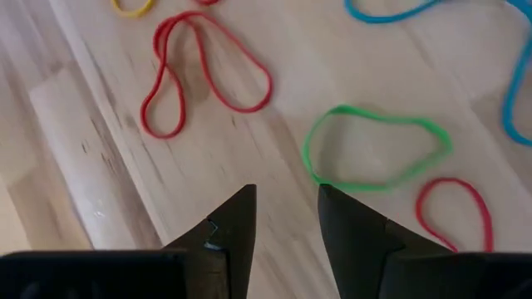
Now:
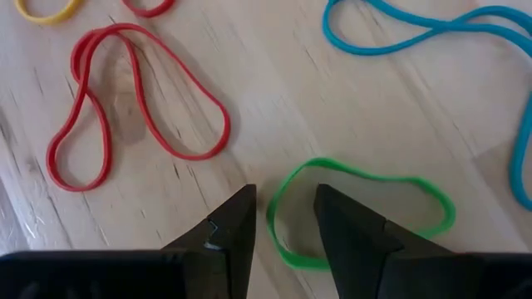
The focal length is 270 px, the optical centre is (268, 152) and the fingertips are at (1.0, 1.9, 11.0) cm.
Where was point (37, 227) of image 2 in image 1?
[136, 165]
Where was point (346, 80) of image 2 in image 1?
[363, 44]
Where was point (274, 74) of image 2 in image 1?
[306, 44]
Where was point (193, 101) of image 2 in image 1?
[244, 68]
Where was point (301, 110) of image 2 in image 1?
[327, 71]
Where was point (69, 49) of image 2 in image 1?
[151, 34]
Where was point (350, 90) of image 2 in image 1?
[366, 51]
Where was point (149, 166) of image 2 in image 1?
[213, 118]
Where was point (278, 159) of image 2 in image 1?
[309, 108]
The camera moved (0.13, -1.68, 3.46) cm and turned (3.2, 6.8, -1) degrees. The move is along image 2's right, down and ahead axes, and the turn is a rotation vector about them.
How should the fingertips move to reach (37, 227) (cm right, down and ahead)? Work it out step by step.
In image 1: (136, 165)
Lens distortion: small
With the camera's turn undone = (136, 165) rotated by (-3.2, -6.8, 1) degrees = (93, 179)
Shift in x = 93 - 37 = 56 px
Pixels from centre = 93 - 268 = -175 px
Depth = (focal length * move right - pixels from centre * move ahead) / shift = (270 * 0.13 - (-175) * 3.46) / 56 = (35.1 - (-605.5)) / 56 = 640.6 / 56 = 11.4 cm
Right of the camera: about -9.9 cm
Down from the camera: about 3.2 cm
From the fingertips = (right, down, depth) - fingertips = (-9.9, 3.2, 11.4) - (1.0, 1.9, 11.0) = (-10.9, 1.3, 0.4) cm
If I closed now, would that point be between the fingertips? no
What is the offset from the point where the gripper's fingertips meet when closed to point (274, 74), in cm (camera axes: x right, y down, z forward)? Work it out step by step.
In image 1: (306, 44)
Lens distortion: small, but the shift is too small to rely on once the turn is undone
Estimated depth: about 11.0 cm
Right of the camera = (x - centre x) * depth / focal length = (274 - 268) * 11.0 / 270 = 0.2 cm
Down from the camera = (y - centre y) * depth / focal length = (74 - 152) * 11.0 / 270 = -3.2 cm
From the fingertips = (right, down, depth) - fingertips = (0.2, -3.2, 11.0) - (1.0, 1.9, 11.0) = (-0.8, -5.1, 0.0) cm
If I closed now, would that point be between the fingertips? no
